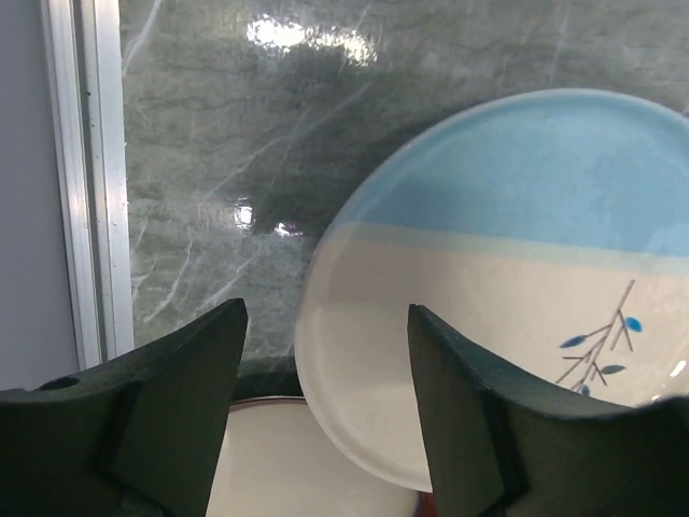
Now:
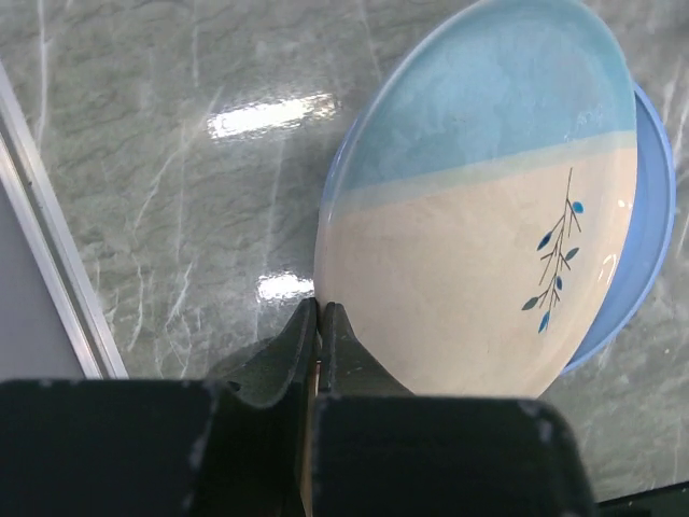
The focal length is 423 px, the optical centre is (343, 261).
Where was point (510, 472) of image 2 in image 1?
on the gripper
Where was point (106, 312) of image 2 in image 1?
[134, 276]
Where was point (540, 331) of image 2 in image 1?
hidden
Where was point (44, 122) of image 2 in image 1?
[142, 41]
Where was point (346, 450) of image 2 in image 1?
on the gripper
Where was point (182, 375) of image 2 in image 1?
hidden
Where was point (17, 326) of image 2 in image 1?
[24, 255]
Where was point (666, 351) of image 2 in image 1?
hidden
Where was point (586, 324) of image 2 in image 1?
hidden
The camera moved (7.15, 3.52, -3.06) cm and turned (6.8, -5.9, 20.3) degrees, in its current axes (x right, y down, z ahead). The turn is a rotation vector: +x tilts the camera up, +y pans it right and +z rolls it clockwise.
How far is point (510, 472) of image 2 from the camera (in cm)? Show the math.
In image 1: it moves with the camera, so can't triangulate
Depth by eye: about 3.0 cm
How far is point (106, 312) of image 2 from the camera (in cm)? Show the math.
In image 1: (134, 276)
Lens distortion: small
Without the rotation = (134, 276) rotated by (-6.8, 5.9, -20.3) degrees = (207, 387)
Shift in x = 207 - 106 = 101 px
Pixels from centre = 207 - 343 = -136 px
Depth = (focal length * move right - pixels from centre * move ahead) / shift = (423 * 7.15 - (-136) * (-3.06)) / 101 = (3024.45 - 416.16) / 101 = 2608.29 / 101 = 25.8 cm
